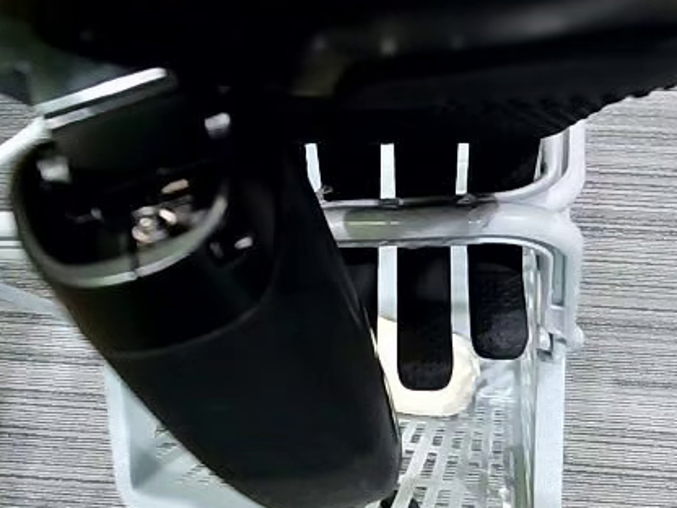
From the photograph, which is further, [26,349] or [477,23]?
[26,349]

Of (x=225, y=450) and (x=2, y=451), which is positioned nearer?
(x=225, y=450)

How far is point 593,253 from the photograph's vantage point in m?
0.655

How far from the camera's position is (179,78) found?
0.052 m

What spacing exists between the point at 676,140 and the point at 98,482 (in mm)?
923

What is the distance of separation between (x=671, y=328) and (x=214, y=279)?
2.365ft

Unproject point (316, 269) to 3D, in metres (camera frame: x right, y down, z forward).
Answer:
(-0.003, 0.002, 0.059)

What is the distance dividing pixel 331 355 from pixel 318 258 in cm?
1.3

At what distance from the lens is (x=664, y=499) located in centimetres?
53.2

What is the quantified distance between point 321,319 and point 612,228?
0.720 metres

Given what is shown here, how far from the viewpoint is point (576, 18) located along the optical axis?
45 millimetres

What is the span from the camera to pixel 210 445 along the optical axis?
2.54 inches

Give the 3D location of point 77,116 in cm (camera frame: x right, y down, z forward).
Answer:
(-2.6, -1.4, 5.4)

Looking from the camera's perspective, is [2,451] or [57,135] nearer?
[57,135]

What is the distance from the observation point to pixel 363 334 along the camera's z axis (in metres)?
0.072

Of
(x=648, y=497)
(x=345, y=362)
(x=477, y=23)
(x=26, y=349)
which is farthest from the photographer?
(x=26, y=349)

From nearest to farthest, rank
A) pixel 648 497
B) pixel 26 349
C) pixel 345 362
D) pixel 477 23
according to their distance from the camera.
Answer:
pixel 477 23 < pixel 345 362 < pixel 648 497 < pixel 26 349

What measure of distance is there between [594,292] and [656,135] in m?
0.272

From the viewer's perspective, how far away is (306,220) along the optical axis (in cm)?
5.9

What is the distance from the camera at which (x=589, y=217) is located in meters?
0.675

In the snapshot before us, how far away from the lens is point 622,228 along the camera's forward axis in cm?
66.3

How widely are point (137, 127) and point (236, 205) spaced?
13 mm

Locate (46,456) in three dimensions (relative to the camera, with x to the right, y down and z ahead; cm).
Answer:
(-36.8, 25.8, 64.3)
